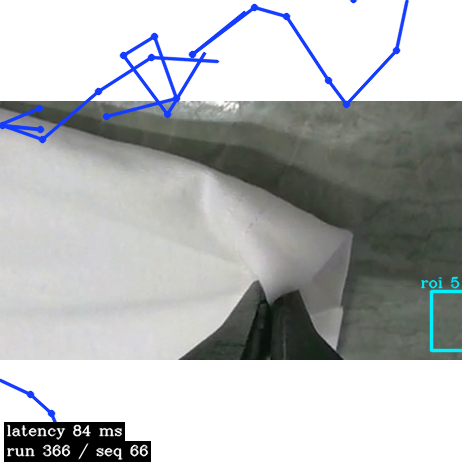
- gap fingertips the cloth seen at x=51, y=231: 3.0in
